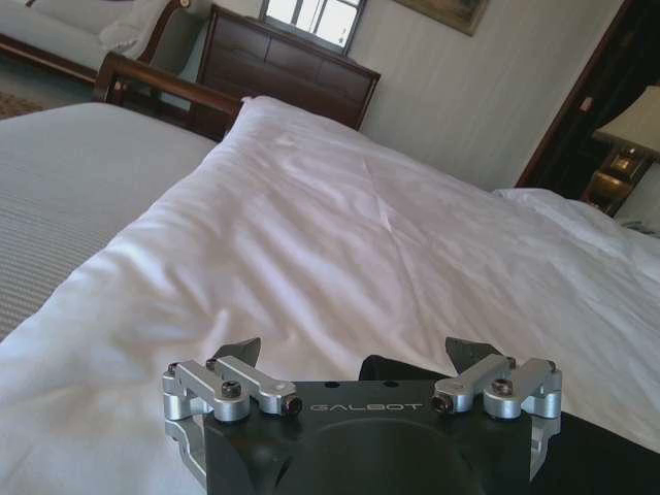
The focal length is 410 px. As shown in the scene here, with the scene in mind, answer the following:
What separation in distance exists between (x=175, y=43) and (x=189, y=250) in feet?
9.052

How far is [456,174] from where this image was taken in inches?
140.13

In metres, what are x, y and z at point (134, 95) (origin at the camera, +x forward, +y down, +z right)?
(2.958, -1.158, -1.453)

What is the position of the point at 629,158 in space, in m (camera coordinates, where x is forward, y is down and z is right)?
(2.249, -0.529, 1.652)

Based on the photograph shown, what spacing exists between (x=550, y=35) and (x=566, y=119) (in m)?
0.653

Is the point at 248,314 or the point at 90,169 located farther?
the point at 90,169

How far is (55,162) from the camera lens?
0.790 m

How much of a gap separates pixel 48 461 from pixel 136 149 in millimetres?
994

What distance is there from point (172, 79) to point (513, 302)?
4.249 feet

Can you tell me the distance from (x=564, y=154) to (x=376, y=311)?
361.7 centimetres

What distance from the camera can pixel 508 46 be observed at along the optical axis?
3142 millimetres

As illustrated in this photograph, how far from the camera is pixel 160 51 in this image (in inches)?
96.96

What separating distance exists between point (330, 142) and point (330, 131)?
0.144 m

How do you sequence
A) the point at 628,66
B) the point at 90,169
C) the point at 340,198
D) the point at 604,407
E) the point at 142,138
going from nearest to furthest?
the point at 604,407 → the point at 340,198 → the point at 90,169 → the point at 142,138 → the point at 628,66

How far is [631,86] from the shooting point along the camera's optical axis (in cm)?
307.9

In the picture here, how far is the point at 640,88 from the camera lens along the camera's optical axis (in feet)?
10.041

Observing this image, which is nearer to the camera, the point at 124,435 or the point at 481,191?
the point at 124,435

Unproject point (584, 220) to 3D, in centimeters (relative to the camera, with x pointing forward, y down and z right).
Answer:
(142.0, -11.6, 88.3)

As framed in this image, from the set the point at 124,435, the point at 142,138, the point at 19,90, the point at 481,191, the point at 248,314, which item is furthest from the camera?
the point at 19,90

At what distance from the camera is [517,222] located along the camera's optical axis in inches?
41.55

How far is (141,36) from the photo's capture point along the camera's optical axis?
2.369m

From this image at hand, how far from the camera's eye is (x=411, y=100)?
3.276 metres

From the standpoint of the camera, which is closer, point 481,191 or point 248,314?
point 248,314
